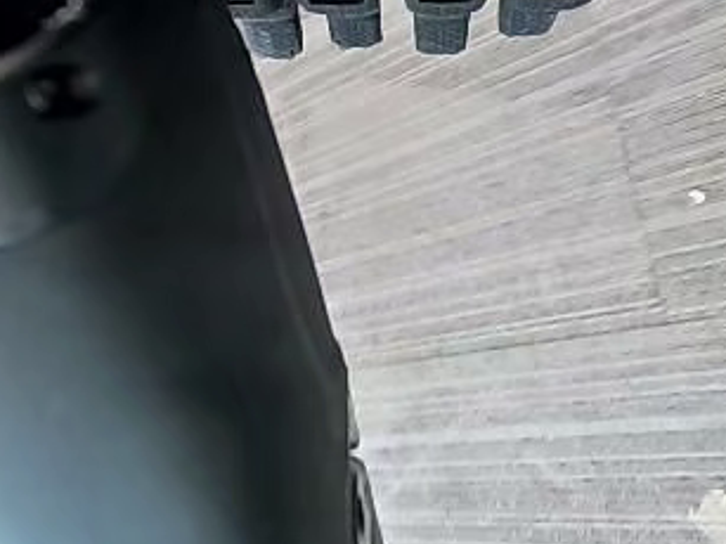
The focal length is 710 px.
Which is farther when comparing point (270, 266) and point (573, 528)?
point (573, 528)

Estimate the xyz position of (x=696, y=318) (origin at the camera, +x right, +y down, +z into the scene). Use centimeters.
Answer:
(30.0, 4.0, 64.4)

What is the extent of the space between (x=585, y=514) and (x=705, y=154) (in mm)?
370

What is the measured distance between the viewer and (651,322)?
2.211 ft

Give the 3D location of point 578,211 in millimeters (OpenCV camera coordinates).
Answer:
(219, -63, 721)

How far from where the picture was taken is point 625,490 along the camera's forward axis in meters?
0.702

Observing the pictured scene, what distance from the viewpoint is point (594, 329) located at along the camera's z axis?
2.346 ft

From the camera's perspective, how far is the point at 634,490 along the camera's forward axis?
2.284 ft

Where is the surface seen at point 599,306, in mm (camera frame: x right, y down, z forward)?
(234, 33, 711)

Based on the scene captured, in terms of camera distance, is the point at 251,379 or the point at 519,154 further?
the point at 519,154

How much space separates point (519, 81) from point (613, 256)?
0.220m

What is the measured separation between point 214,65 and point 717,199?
2.149 ft

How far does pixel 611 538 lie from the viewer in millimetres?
715

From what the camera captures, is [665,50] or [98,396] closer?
[98,396]

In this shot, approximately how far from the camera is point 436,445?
0.868m

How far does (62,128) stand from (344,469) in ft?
0.137

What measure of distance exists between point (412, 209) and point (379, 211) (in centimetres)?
5.9

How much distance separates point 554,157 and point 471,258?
6.09 inches

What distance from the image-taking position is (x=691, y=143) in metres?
0.636

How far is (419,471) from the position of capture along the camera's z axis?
88.7 centimetres

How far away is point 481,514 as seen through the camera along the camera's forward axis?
0.824m
